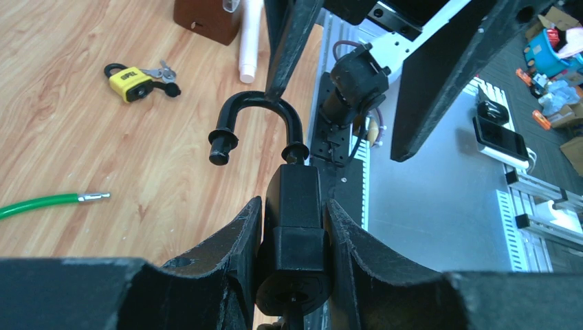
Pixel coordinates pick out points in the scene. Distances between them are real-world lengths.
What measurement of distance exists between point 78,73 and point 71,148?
0.12 meters

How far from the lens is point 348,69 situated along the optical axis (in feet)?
1.46

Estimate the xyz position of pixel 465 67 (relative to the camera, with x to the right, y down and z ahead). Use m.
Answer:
(0.076, -0.045, 0.133)

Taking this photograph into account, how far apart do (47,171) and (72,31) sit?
229mm

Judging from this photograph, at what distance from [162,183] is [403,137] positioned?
0.35 metres

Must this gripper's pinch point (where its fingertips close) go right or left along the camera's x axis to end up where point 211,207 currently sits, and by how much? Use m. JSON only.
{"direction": "left", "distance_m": 0.117}

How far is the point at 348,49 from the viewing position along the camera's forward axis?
0.68 m

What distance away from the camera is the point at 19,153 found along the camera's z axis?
13.89 inches

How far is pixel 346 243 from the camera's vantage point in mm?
88

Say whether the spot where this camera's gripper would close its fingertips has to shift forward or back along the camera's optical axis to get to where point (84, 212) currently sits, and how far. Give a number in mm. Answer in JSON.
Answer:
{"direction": "forward", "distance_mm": 204}

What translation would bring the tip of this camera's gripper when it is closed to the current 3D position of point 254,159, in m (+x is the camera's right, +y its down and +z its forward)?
(-0.065, -0.031, 0.319)

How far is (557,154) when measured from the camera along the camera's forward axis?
2.52 metres

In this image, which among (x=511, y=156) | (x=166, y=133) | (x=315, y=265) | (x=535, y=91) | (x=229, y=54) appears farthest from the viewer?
(x=535, y=91)

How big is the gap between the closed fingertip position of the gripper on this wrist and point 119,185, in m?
0.32

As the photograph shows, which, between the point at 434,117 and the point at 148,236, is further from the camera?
the point at 148,236

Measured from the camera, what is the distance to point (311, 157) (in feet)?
1.66

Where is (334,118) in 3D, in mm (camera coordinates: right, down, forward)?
(67, -88, 532)

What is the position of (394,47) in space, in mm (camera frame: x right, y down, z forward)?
(143, -174, 430)

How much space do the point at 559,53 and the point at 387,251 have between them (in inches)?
155.95

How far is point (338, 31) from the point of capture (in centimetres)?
69.3

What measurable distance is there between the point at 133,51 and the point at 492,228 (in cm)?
74.5

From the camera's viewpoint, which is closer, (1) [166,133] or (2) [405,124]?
(2) [405,124]

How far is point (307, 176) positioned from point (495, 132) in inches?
29.75

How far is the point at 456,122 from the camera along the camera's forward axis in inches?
28.10

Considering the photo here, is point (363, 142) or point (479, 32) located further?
point (363, 142)

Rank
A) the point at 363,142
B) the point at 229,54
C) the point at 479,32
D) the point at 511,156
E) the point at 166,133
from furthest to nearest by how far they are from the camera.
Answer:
1. the point at 511,156
2. the point at 363,142
3. the point at 229,54
4. the point at 166,133
5. the point at 479,32

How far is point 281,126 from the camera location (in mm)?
514
